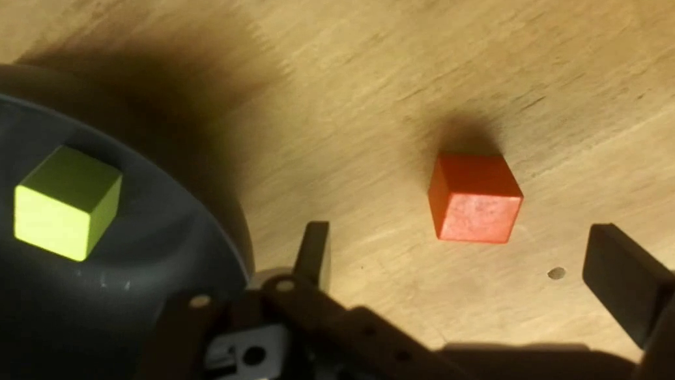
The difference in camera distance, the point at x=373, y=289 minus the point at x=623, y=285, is 14cm.
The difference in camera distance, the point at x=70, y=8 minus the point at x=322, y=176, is -4cm.
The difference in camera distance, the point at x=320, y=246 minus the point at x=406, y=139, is -8cm.
